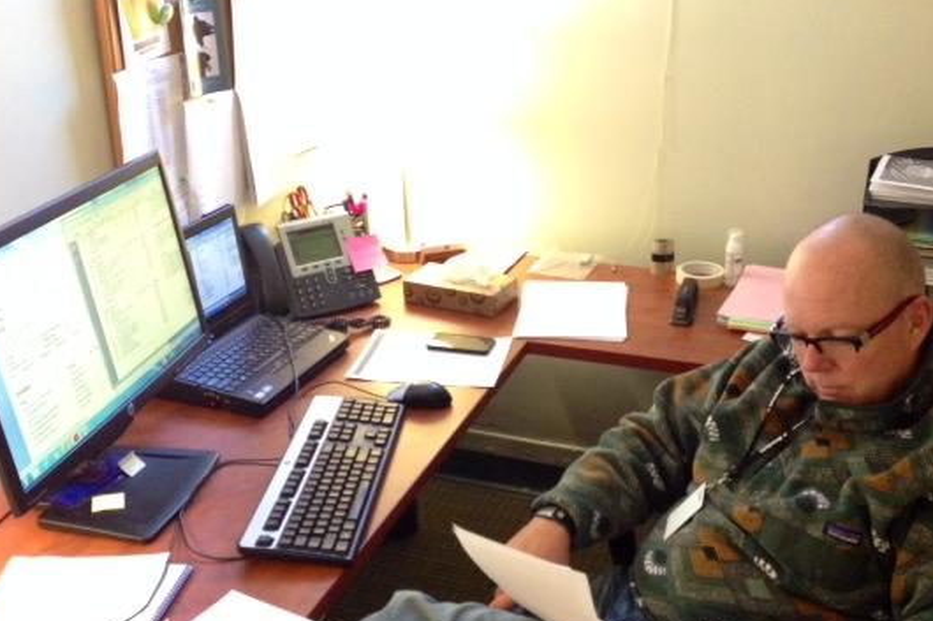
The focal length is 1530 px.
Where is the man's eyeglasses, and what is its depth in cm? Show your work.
Location: (835, 342)
Opposite edges: (778, 347), (918, 296)
Size in the image = √((918 - 778)² + (347 - 296)²) = 149 px
Physical size ≈ 20.3 cm
Depth = focal length · physical size / size in the image = 1530 · 20.3 / 149 = 208.4 cm
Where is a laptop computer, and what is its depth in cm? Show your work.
Location: (243, 331)
Opposite edges: (203, 217), (270, 410)
Size in the image = √((270 - 203)² + (410 - 217)²) = 204 px
Physical size ≈ 35.3 cm
Depth = focal length · physical size / size in the image = 1530 · 35.3 / 204 = 264.7 cm
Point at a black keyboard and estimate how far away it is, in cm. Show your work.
Location: (326, 482)
Opposite edges: (279, 556), (375, 400)
Size in the image = √((375 - 279)² + (556 - 400)²) = 183 px
Physical size ≈ 26.9 cm
Depth = focal length · physical size / size in the image = 1530 · 26.9 / 183 = 224.9 cm
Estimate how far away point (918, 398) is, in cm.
207.9
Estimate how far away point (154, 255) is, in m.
2.298
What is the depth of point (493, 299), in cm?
284.7
